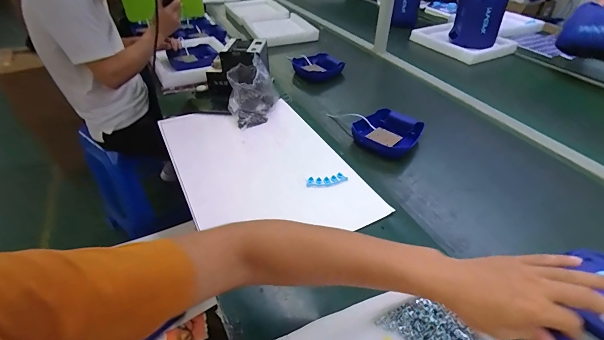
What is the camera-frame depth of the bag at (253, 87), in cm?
95.8
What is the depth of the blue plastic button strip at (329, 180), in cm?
74.1
